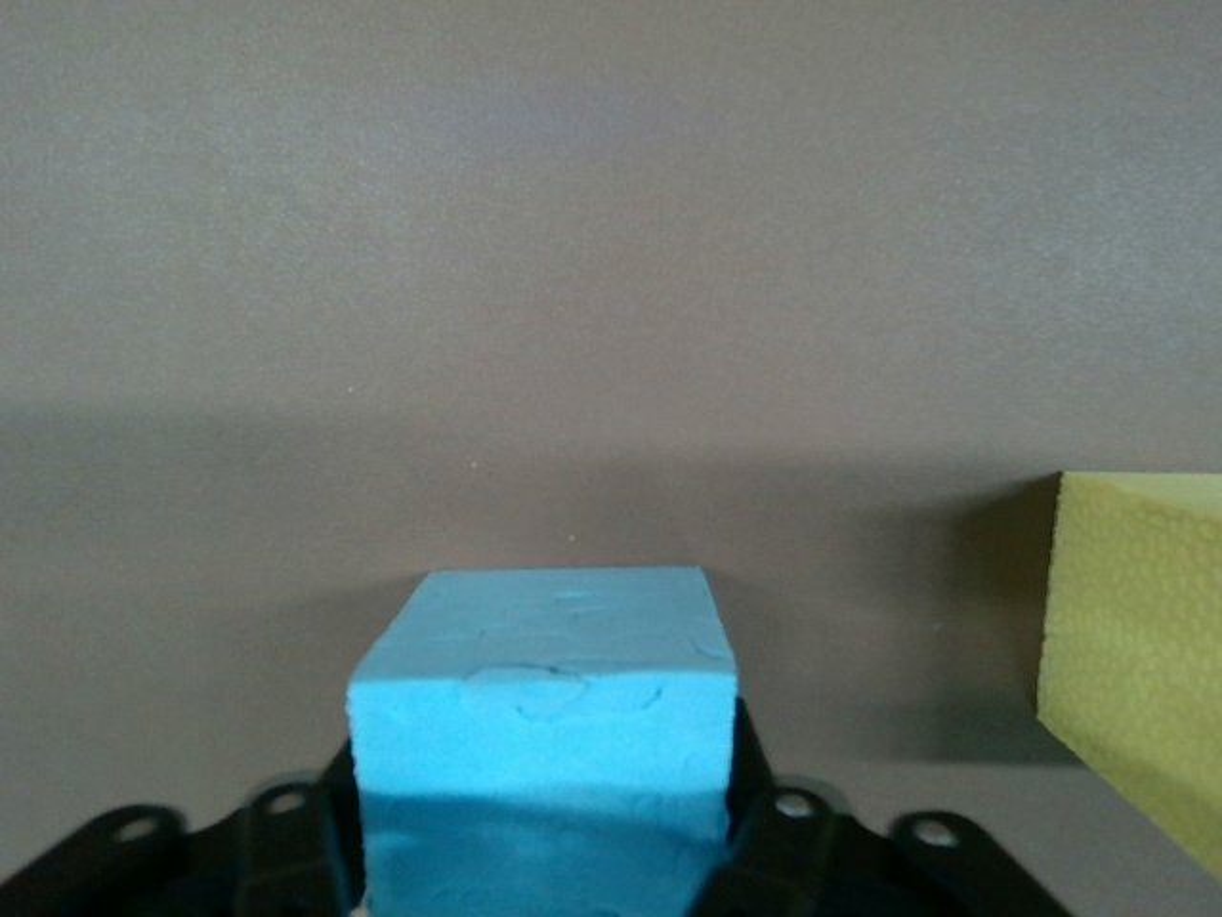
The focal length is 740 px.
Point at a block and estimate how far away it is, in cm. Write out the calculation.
Location: (541, 715)
Edge pixels: (354, 742), (732, 742)
Size in the image = 732 - 354 = 378 px
Real size ≈ 6.0 cm
Depth = focal length · real size / size in the image = 740 · 6.0 / 378 = 11.7 cm
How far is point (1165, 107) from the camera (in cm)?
15.0
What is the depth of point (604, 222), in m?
0.154
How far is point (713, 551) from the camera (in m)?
0.165
